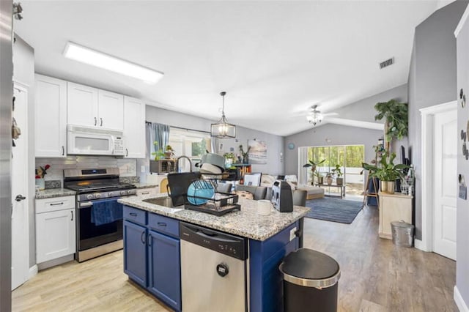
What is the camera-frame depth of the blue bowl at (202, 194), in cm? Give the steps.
Edges: (187, 192), (215, 192)
Actual span across the line of sight ~ 24.9 cm
Span in pixels = 215 - 187 = 28 px
Focal length ~ 220 px
Depth = focal length * actual span / span in pixels = 220 * 24.9 / 28 = 195.6 cm
